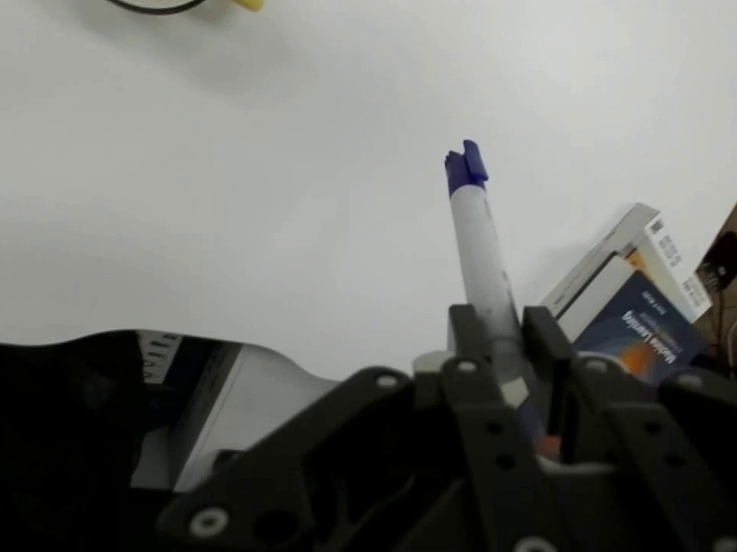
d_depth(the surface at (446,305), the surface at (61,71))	8.2 in
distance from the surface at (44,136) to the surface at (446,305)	15.2 in
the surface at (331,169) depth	19.2 in
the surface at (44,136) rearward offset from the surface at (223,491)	12.3 in
